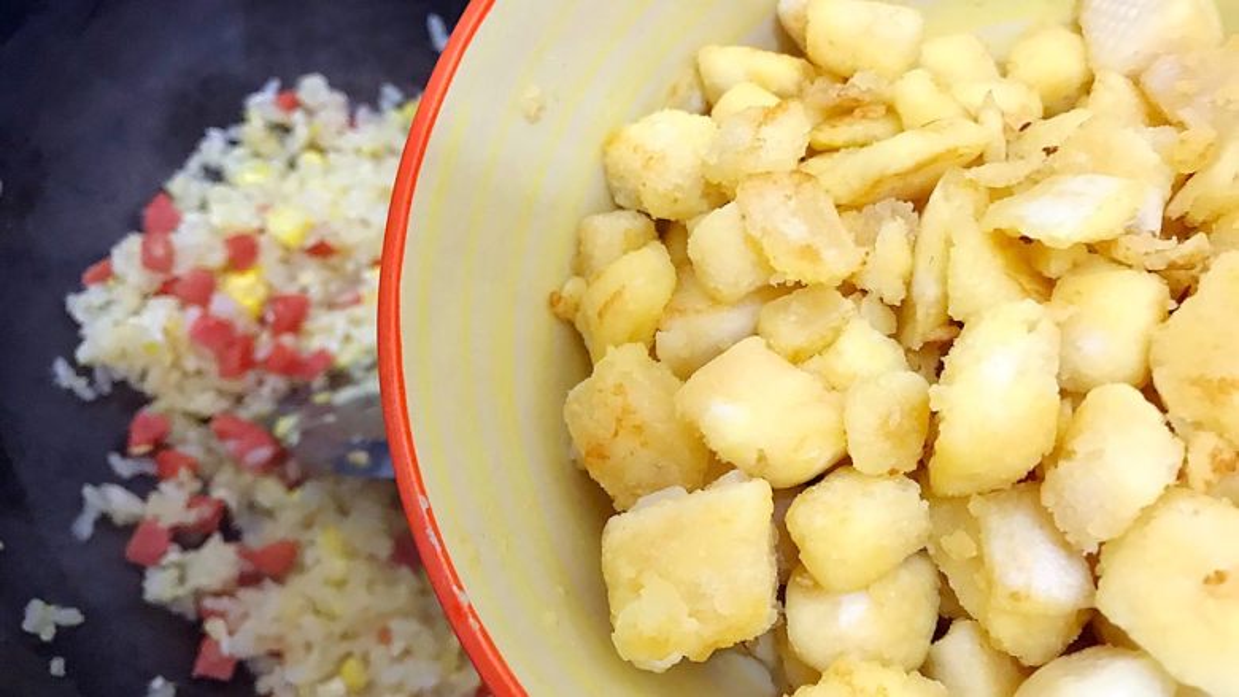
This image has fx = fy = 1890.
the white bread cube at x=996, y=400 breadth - 0.6 in
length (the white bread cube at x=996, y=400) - 0.9 in
